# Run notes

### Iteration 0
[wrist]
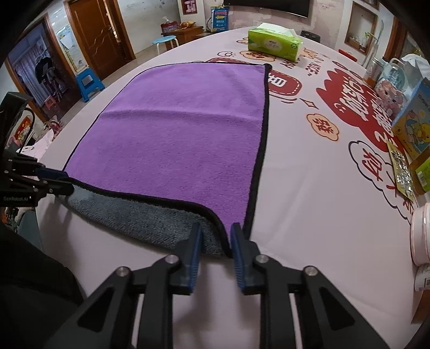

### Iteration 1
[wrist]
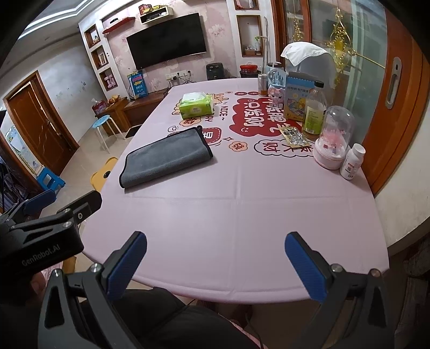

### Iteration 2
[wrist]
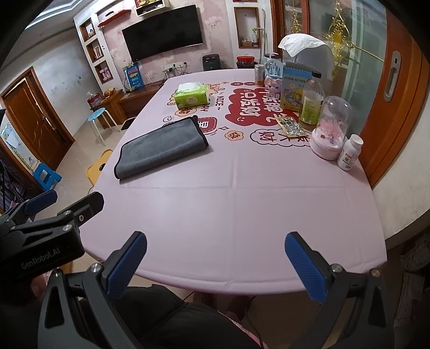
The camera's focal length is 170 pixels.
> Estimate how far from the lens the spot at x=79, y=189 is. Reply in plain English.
I'd say 154.8 centimetres.
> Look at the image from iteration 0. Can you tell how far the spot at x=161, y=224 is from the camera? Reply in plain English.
Approximately 13.8 centimetres.
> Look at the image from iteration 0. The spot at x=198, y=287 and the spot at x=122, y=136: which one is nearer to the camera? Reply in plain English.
It's the spot at x=198, y=287.
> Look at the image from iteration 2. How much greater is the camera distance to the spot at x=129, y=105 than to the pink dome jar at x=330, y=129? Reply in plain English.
Around 170.7 centimetres deeper.
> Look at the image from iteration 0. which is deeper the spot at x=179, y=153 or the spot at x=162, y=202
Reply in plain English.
The spot at x=179, y=153, I'd say.
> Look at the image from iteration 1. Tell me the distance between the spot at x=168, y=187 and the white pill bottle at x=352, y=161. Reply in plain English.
Around 50.6 centimetres.
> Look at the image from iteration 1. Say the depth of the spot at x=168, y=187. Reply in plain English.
I'd say 43.9 centimetres.
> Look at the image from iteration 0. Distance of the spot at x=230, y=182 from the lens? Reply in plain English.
Depth: 16.0 centimetres.
